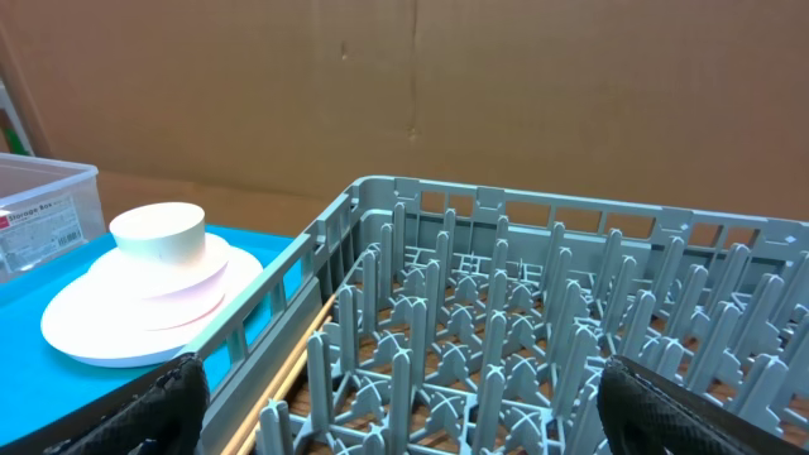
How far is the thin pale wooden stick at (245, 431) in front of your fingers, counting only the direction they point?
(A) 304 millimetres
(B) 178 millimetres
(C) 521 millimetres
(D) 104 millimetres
D
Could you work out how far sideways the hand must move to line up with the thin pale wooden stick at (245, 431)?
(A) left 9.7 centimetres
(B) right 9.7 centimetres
A
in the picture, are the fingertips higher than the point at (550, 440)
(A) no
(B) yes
B
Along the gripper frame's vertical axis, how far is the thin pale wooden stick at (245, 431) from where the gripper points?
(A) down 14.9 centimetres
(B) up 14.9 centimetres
A
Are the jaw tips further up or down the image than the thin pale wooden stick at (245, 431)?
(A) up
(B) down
A
